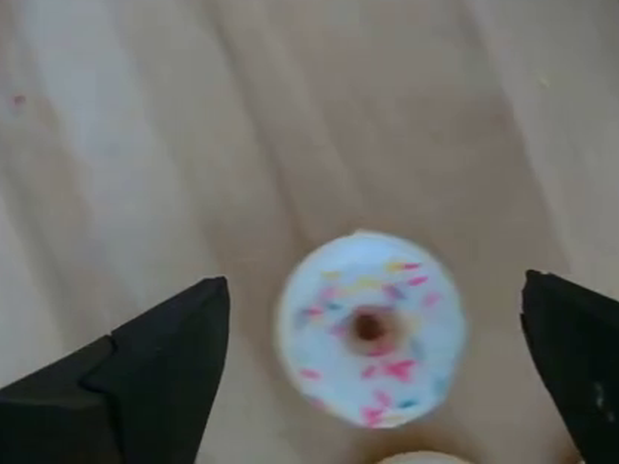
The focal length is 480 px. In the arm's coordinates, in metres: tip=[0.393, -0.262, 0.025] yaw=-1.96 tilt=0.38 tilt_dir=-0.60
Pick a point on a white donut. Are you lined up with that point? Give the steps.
White donut: at (371, 328)
Going straight down, the gripper lands at: (360, 275)
Gap right in the image: about 0.003 m
Gap up in the image: about -0.014 m
Image right, in the arm's axes = (cos(yaw), sin(yaw)) = (cos(-1.96), sin(-1.96)) = (-0.379, -0.925)
Image up, in the arm's axes = (-sin(yaw), cos(yaw)) = (0.925, -0.379)
Move = gap right * image right + gap up * image up = 0.003 * (-0.379, -0.925) + (-0.014) * (0.925, -0.379) = (-0.014, 0.003) m
Goal = tip + move = (0.393, -0.262) + (-0.014, 0.003) = (0.379, -0.259) m
Length of the move = sqrt((-0.014)^2 + 0.003^2) = 0.014 m
Lined up (within 0.02 m)? 0.014 < 0.02, so yes
